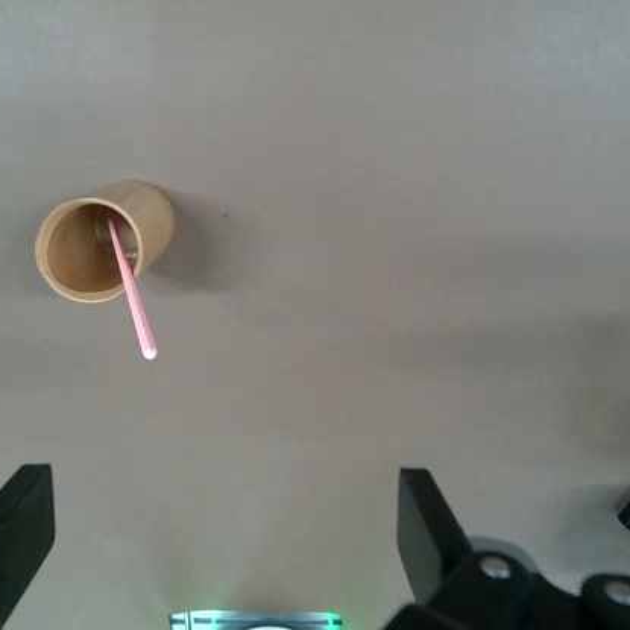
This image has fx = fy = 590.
Pushing it away from the image centre, which direction does the brown cup go: right or left? -> left
Holding the brown cup still, which way must the gripper be shifted, left or right as the camera sees it, to end up at the brown cup? -> left
